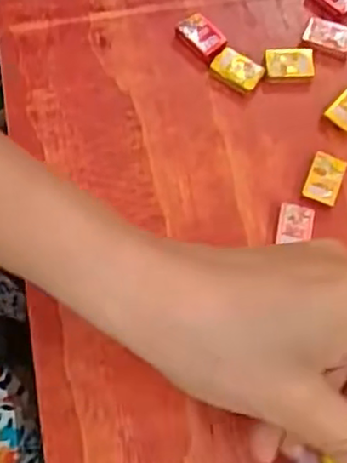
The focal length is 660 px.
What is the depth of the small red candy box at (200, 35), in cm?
36.4
